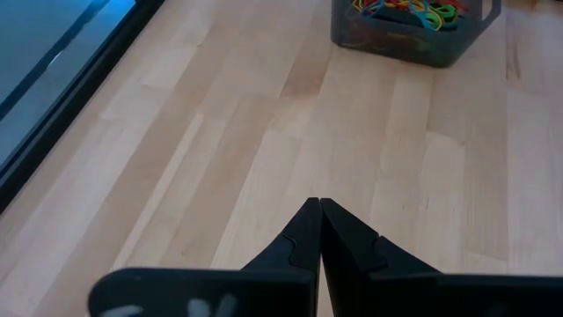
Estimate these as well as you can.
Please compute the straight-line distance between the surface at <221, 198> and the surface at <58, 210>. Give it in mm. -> approx. 178 mm
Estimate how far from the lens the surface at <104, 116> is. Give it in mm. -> approx. 361 mm
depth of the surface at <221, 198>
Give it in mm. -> approx. 312 mm
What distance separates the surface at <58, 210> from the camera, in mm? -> approx. 308 mm
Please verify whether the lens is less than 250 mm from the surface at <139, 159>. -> nope
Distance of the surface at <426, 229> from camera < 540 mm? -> yep
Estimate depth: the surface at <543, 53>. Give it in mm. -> approx. 399 mm
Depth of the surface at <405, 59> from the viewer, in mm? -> approx. 395 mm
